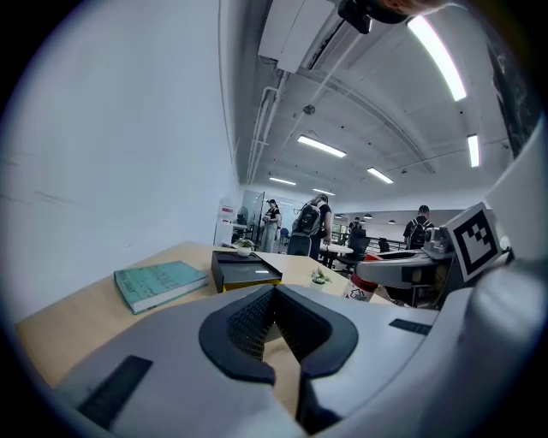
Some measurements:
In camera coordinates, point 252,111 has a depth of 2.43 meters.
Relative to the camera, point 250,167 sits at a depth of 4.35 meters.
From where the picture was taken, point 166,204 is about 0.62 meters away.
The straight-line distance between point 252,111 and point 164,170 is 2.91 meters.
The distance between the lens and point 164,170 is 0.54 meters.
